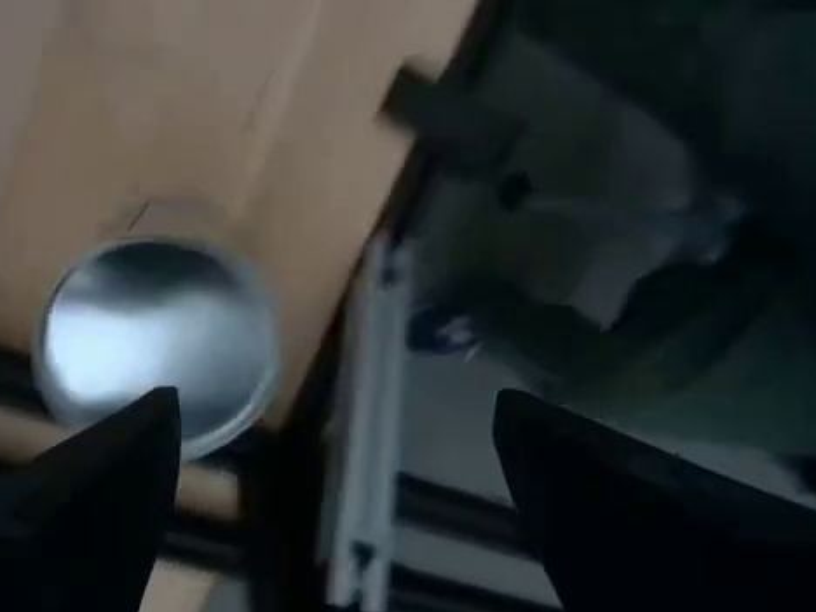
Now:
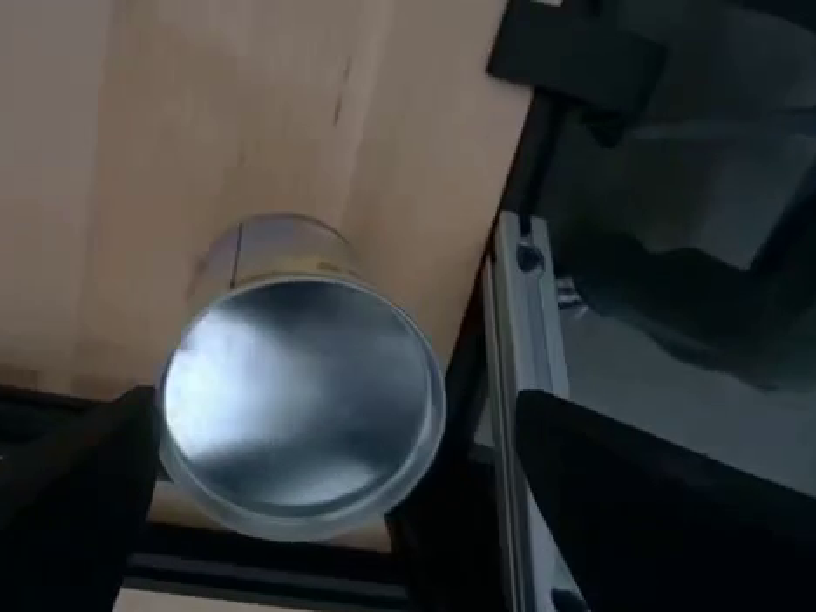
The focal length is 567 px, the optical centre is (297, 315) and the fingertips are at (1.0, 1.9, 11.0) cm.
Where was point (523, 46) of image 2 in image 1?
[409, 103]
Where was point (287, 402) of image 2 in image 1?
[152, 353]
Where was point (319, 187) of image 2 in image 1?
[224, 181]
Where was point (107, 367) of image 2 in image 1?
[7, 309]
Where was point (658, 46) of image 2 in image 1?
[520, 123]
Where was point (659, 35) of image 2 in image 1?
[527, 114]
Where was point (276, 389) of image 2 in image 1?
[144, 339]
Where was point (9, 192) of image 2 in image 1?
out of view
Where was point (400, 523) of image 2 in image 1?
[247, 491]
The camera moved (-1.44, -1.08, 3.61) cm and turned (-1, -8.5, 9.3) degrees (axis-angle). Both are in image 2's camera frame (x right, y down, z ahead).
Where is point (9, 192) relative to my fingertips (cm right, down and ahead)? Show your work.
In image 1: out of view, so can't triangulate
Estimated depth ~ 21.9 cm
Right of the camera = (x - centre x) * depth / focal length = (9 - 297) * 21.9 / 567 = -11.1 cm
Down from the camera = (y - centre y) * depth / focal length = (192 - 315) * 21.9 / 567 = -4.8 cm
From the fingertips = (right, down, depth) - fingertips = (-11.1, -4.8, 21.9) - (1.0, 1.9, 11.0) = (-12.1, -6.7, 10.9) cm
Would the fingertips close on that exact spot? no
